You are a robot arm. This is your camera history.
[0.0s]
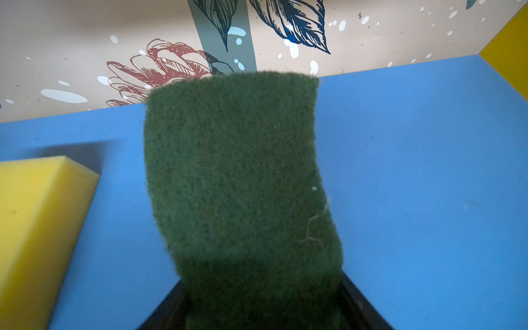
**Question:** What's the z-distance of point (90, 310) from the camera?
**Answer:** 10.8 centimeters

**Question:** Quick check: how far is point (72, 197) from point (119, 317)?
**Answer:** 7.9 centimeters

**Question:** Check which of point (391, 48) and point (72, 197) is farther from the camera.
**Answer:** Point (391, 48)

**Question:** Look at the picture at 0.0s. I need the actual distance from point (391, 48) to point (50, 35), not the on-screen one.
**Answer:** 56.9 centimeters

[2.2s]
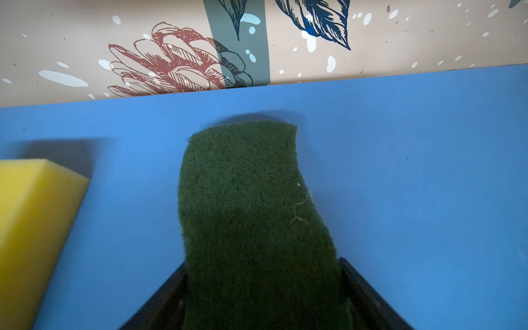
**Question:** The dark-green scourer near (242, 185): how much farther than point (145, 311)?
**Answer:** 3.0 centimeters

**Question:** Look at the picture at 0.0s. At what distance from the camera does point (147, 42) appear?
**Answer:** 29.8 centimeters

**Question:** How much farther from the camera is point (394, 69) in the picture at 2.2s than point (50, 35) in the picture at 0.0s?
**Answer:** 8.4 centimeters

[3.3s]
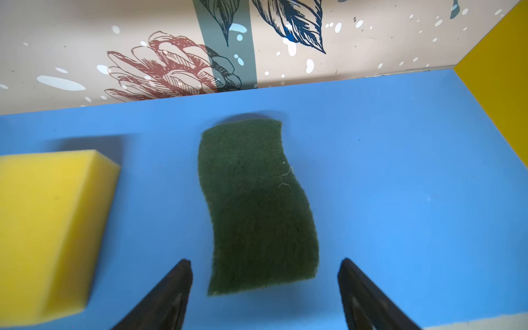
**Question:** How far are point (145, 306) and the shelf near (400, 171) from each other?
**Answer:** 18.8 centimeters

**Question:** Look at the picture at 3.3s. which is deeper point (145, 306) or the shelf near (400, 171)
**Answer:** The shelf near (400, 171)

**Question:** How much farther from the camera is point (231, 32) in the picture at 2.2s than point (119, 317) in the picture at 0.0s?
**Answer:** 18.3 centimeters

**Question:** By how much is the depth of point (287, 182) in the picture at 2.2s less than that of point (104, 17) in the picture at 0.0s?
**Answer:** 17.0 centimeters

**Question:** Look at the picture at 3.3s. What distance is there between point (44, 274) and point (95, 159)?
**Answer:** 7.1 centimeters

